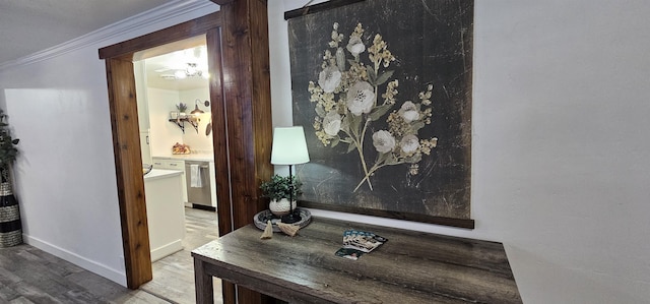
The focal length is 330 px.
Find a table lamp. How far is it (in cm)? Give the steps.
Position in the image: (289, 157)
Edge pixels: (288, 127), (291, 223)
Size in pixels = √((291 − 288)² + (223 − 127)²) = 96 px
True size ≈ 49.8 cm
Depth = focal length × true size ÷ size in pixels = 330 × 49.8 ÷ 96 = 171.2 cm
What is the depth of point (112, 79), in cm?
258.0
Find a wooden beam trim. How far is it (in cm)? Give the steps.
Position in the image: (128, 174)
Edge pixels: (118, 60), (138, 286)
Size in pixels = √((138 − 118)² + (286 − 60)²) = 227 px
True size ≈ 182.4 cm
Depth = focal length × true size ÷ size in pixels = 330 × 182.4 ÷ 227 = 265.2 cm
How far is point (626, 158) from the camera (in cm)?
130.2
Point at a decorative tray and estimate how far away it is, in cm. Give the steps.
Position in the image: (275, 219)
Edge pixels: (253, 221), (311, 217)
Size in pixels = √((311 − 253)² + (221 − 217)²) = 58 px
True size ≈ 32.5 cm
Depth = focal length × true size ÷ size in pixels = 330 × 32.5 ÷ 58 = 184.9 cm
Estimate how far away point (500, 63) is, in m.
1.458
